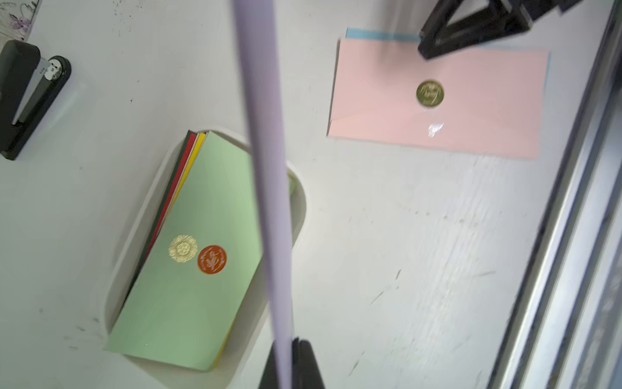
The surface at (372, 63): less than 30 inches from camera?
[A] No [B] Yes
B
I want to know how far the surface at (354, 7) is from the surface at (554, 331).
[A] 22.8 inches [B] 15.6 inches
B
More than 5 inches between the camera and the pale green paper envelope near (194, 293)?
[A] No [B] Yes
B
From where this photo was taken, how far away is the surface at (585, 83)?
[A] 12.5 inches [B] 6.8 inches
A
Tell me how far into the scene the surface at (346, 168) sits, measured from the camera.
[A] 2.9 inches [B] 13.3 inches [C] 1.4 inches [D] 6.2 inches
B
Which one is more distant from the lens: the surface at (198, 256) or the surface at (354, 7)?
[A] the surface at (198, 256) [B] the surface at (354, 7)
B
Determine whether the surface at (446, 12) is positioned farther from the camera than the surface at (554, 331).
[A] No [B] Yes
A
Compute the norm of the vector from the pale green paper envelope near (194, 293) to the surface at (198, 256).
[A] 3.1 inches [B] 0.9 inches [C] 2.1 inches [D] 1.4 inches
D
